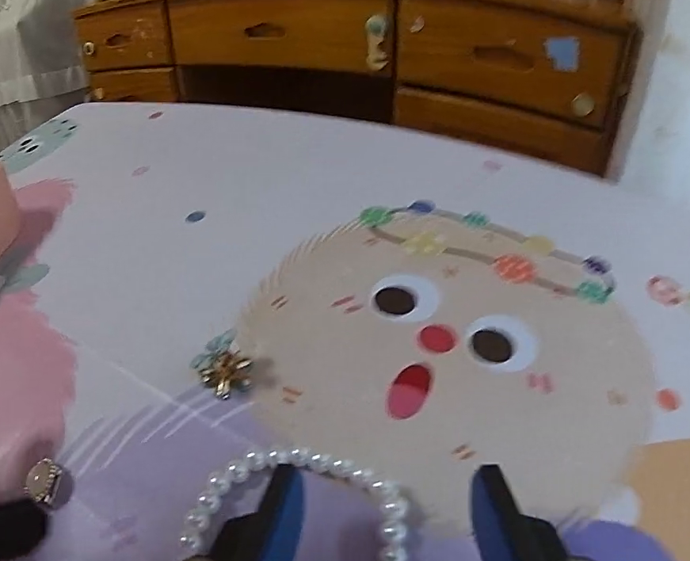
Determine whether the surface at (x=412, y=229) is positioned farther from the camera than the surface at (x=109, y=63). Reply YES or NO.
NO
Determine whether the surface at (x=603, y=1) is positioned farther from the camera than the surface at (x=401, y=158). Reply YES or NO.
YES
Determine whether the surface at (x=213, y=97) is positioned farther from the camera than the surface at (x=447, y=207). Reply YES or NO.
YES
